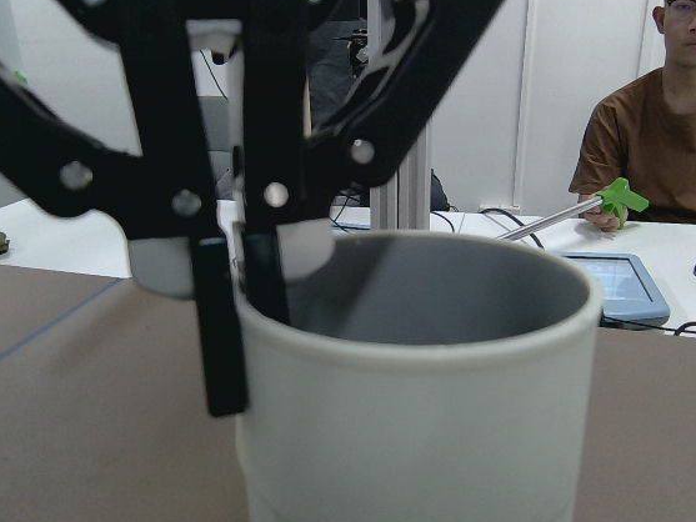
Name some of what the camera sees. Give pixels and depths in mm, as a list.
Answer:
- operator (676, 135): 1396 mm

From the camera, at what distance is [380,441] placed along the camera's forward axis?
103 millimetres

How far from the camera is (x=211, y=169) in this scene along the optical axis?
112mm

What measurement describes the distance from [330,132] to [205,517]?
1.214 feet

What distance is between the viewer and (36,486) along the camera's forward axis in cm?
44.4

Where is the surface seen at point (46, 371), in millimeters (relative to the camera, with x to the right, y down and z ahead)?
(-309, 114, 592)

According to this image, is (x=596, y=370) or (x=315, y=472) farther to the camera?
(x=596, y=370)

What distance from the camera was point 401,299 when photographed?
17.7cm

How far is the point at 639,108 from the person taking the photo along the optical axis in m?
1.440

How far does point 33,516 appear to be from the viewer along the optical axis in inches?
16.40

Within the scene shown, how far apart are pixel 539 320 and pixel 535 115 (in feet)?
7.935

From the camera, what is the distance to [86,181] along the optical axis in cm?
10.7

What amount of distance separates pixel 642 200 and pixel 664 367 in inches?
28.50

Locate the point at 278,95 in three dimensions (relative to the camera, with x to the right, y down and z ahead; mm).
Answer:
(-14, -32, 111)

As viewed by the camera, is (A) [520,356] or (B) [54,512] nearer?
(A) [520,356]

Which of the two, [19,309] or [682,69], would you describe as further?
[682,69]

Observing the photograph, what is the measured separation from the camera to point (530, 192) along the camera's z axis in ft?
8.205

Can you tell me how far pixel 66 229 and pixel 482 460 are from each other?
142.5 centimetres
